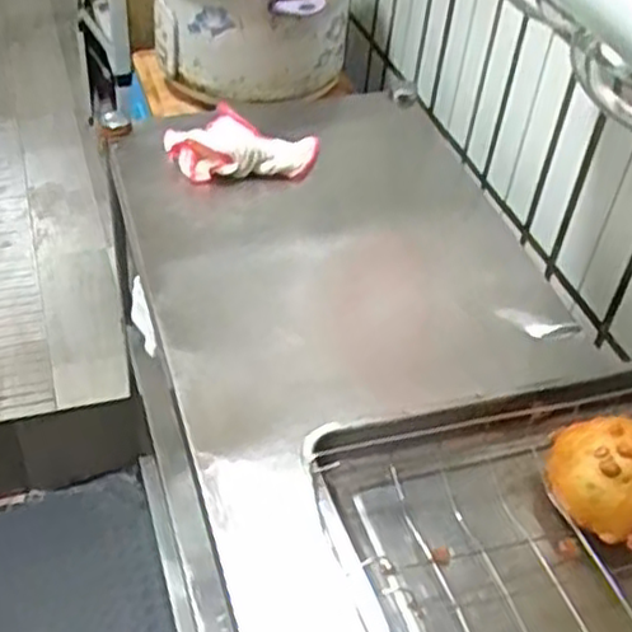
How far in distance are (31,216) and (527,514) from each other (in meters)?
1.383

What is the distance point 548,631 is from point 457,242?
0.504m

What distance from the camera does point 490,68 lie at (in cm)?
108.3

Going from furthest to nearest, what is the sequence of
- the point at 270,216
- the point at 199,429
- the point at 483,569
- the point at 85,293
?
the point at 85,293
the point at 270,216
the point at 199,429
the point at 483,569

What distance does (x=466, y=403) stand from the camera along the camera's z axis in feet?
2.543

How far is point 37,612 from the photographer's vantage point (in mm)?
1415

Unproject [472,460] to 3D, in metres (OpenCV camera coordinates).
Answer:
(0.136, 0.127, 0.761)

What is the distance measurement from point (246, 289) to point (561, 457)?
40.4 centimetres

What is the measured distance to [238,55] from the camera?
1.231 m

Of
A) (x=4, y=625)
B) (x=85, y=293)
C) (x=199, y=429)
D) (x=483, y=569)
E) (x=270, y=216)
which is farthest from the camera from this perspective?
(x=85, y=293)

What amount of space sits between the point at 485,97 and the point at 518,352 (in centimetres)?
35.7

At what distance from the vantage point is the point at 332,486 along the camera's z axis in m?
0.730

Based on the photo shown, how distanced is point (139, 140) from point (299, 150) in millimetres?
206

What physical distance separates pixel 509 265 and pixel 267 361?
35.1 centimetres

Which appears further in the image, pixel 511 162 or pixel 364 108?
pixel 364 108

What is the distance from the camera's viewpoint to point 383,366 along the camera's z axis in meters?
0.899

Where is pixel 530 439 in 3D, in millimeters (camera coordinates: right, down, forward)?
(190, 109, 775)

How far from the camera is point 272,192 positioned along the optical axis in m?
1.038

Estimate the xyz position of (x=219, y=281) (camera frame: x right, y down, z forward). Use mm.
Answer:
(-108, -39, 960)

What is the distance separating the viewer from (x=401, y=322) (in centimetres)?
96.4

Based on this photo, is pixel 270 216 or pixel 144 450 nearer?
pixel 270 216

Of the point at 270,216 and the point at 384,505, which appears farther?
the point at 270,216

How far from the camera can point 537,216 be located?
106.1 cm
